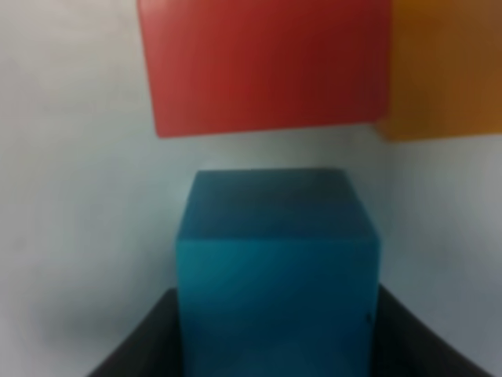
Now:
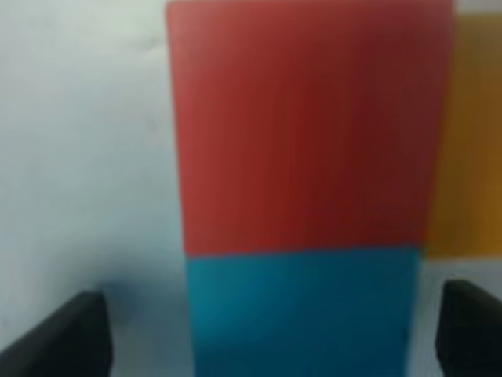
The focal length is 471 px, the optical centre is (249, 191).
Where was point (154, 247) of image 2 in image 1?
[133, 147]
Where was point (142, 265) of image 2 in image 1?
[122, 166]
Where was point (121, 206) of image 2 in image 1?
[98, 102]
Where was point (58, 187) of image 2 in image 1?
[32, 82]
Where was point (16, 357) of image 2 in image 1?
on the gripper
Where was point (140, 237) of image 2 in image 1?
[118, 136]
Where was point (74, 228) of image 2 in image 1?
[51, 126]
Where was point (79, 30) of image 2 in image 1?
out of view
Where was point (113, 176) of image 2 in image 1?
[87, 70]
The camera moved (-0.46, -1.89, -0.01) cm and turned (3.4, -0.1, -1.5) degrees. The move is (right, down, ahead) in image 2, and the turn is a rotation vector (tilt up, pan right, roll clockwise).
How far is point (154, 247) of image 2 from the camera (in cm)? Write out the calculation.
Same point in image 1: (133, 147)
Lens distortion: small
Without the rotation = (133, 147) rotated by (-3.4, 0.1, 1.5) degrees = (135, 172)
Disparity in y = 172 − 247 = -75 px
Pixels from centre = 172 − 191 = -19 px
Depth = (focal length × move down − pixels from centre × move ahead) / disparity = (471 × (-1.89) − (-19) × (-0.01)) / (-75) = (-890.19 − 0.19) / (-75) = -890.38 / (-75) = 11.9 cm
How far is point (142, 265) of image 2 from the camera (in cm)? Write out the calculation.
Same point in image 1: (122, 166)
Lens distortion: small
Without the rotation = (122, 166) rotated by (-3.4, 0.1, 1.5) degrees = (123, 191)
Disparity in y = 191 − 265 = -74 px
Pixels from centre = 191 − 191 = 0 px
Depth = (focal length × move down − pixels from centre × move ahead) / disparity = (471 × (-1.89) − 0 × (-0.01)) / (-74) = (-890.19 − 0) / (-74) = -890.19 / (-74) = 12.0 cm
